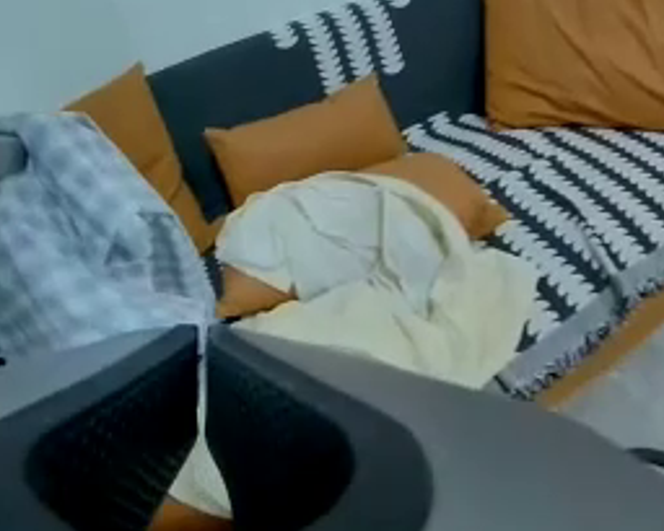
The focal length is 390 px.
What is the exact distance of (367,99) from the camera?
691 millimetres

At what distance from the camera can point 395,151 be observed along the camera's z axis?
28.91 inches

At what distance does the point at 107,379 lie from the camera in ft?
0.248

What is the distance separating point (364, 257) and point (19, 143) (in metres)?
0.381

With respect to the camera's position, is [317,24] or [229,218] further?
[317,24]

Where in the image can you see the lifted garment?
(60, 229)

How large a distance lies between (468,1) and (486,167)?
1.316 ft

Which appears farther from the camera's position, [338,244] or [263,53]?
[263,53]

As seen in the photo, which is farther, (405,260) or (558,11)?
(558,11)

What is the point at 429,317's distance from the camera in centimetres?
45.4

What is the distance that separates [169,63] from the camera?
0.650 meters

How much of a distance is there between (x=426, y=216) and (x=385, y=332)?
5.38 inches

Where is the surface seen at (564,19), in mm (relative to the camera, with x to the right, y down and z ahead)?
(470, -417, 636)

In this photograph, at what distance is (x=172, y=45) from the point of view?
630mm

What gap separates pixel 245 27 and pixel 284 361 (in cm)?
76.1

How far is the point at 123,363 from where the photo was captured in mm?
83

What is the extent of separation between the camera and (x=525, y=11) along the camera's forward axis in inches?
26.37

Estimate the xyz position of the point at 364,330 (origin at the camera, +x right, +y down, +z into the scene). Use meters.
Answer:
(0.033, 0.066, 0.423)
